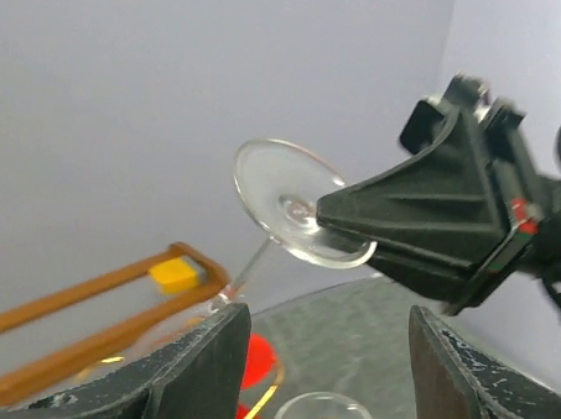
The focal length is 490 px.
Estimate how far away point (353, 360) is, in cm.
91.5
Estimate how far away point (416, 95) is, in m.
0.985
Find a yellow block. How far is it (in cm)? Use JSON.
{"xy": [173, 277], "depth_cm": 54.2}
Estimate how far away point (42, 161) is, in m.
0.627
